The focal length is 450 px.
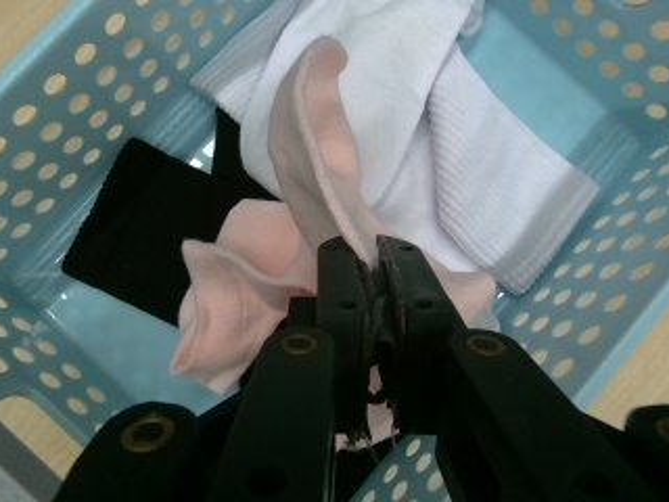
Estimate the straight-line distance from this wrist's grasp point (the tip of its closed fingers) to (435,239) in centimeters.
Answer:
11.9

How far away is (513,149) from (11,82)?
0.685ft

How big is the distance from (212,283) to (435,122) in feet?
0.42

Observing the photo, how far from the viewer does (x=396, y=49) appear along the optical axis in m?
0.20

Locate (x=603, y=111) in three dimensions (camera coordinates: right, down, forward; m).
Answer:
(0.141, -0.073, 0.239)

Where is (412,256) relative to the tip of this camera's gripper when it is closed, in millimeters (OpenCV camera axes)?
(12, -5, 2)

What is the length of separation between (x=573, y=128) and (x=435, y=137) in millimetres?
80

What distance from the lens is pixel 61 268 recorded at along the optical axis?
0.695 ft

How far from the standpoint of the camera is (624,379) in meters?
0.23

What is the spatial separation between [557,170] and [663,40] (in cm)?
6.6

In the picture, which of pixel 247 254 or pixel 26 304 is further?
pixel 26 304

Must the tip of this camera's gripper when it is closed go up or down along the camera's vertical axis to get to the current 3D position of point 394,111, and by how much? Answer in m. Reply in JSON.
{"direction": "up", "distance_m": 0.069}

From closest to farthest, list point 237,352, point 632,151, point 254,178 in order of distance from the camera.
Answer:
point 237,352, point 254,178, point 632,151

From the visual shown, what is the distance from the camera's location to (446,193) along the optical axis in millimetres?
216

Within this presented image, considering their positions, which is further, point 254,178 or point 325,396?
point 254,178

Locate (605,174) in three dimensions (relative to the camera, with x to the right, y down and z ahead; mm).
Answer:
(140, -40, 237)

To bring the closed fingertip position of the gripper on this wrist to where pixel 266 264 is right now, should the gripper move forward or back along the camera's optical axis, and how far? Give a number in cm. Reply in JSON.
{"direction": "forward", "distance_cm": 7.6}

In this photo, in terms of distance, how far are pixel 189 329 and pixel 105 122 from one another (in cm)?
9.6

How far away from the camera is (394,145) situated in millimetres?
205

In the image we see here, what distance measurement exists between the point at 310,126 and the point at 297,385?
0.09 meters

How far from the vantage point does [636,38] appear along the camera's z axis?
0.654ft

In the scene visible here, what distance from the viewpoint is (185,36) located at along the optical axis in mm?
193

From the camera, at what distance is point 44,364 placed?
18.5 centimetres

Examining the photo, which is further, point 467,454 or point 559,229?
point 559,229

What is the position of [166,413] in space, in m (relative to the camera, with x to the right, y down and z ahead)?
(-0.023, 0.022, 0.061)

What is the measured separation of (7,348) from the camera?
0.17 m

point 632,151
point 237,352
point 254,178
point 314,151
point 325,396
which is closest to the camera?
point 325,396
